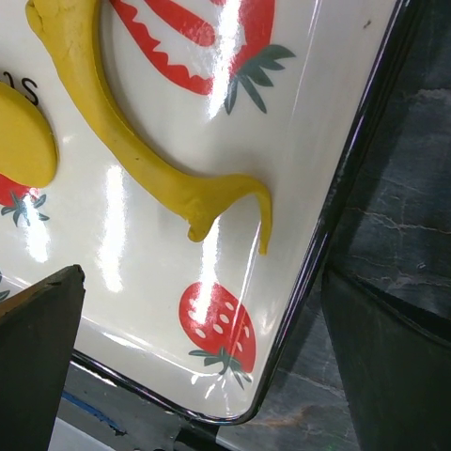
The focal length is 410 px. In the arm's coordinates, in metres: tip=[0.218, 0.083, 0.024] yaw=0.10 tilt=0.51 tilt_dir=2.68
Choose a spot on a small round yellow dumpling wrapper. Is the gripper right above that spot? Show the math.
Small round yellow dumpling wrapper: pixel (1, 124)
Going straight down, the gripper lands at: (221, 246)
Offset right in the picture: about -0.101 m
Offset up in the picture: about 0.037 m
Picture right, in the arm's axes = (cos(yaw), sin(yaw)) = (cos(0.10), sin(0.10)) = (0.995, 0.100)
Picture up, in the arm's axes = (-sin(yaw), cos(yaw)) = (-0.100, 0.995)
Move = offset right * picture right + offset up * picture up = -0.101 * (0.995, 0.100) + 0.037 * (-0.100, 0.995) = (-0.104, 0.027) m
Goal = tip + move = (0.218, 0.083) + (-0.104, 0.027) = (0.114, 0.110) m
Length of the move = sqrt((-0.104)^2 + 0.027^2) = 0.107 m
Lined up (within 0.02 m)? 0.107 >= 0.02, so no
